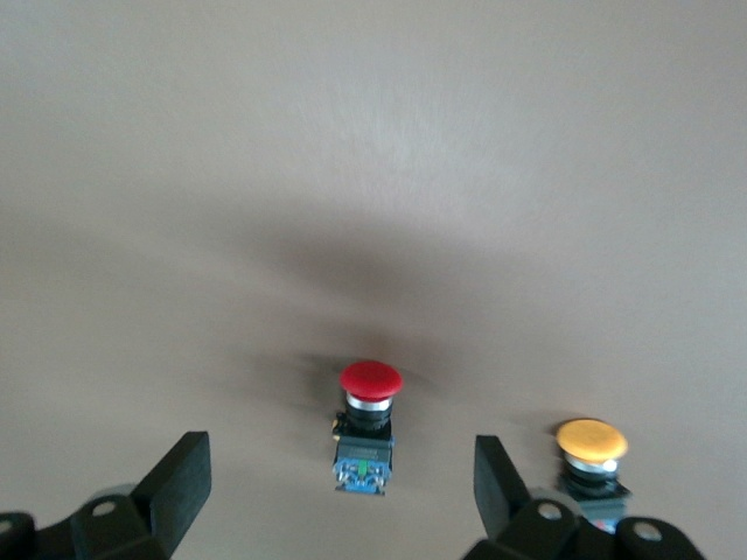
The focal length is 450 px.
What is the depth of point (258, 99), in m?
0.263
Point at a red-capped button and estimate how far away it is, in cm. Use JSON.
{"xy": [371, 382], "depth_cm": 27.5}
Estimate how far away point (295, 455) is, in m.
0.308
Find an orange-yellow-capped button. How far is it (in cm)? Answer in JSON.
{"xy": [595, 442], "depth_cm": 27.8}
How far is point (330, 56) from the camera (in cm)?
25.7
